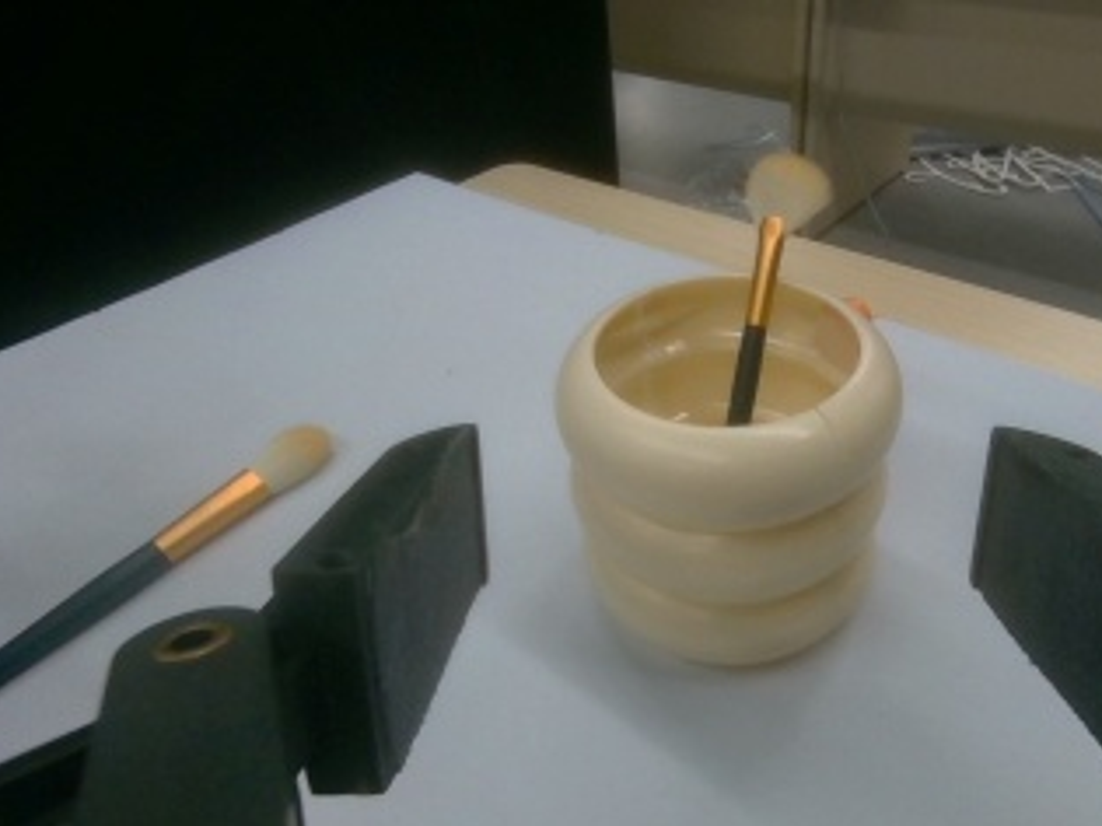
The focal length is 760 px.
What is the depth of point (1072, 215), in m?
1.953
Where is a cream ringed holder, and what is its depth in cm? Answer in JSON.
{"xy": [725, 509], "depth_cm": 20.0}
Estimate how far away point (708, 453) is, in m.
0.193
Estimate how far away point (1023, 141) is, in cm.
149.4
